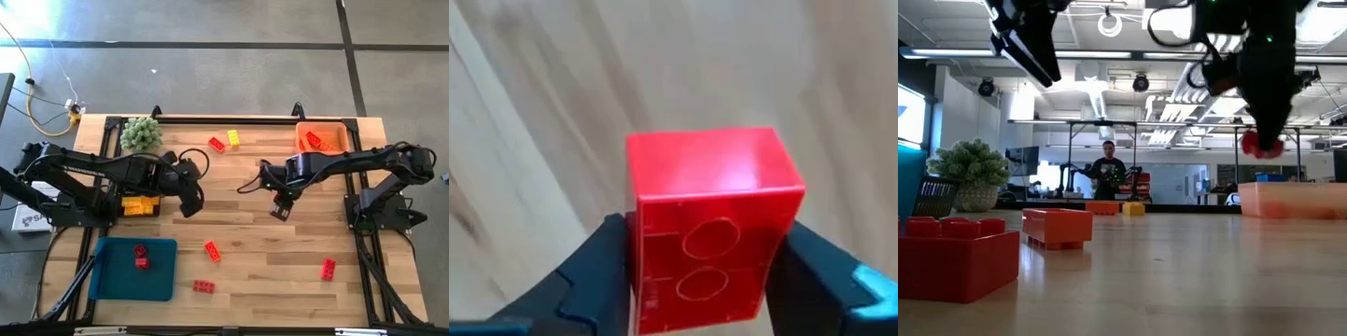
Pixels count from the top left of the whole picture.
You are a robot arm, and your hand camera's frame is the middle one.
Q: Quick check: the red block near (x=711, y=237) wider than 2 inches?
A) No
B) Yes
A: A
Q: Camera-to-red block near (x=711, y=237) range?
A) 3 inches
B) 6 inches
A: A
